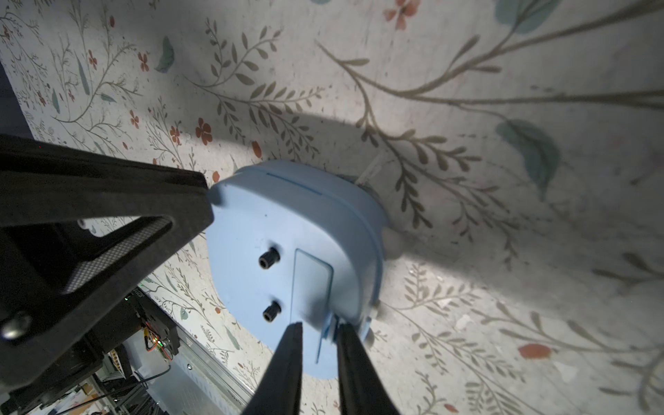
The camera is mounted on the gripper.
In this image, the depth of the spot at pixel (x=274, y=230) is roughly 96 millimetres.
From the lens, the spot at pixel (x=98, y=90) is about 218 millimetres away.
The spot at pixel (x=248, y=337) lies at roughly 233 millimetres from the camera.
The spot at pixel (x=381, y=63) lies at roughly 91 millimetres from the camera.
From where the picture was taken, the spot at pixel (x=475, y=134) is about 83 millimetres away.
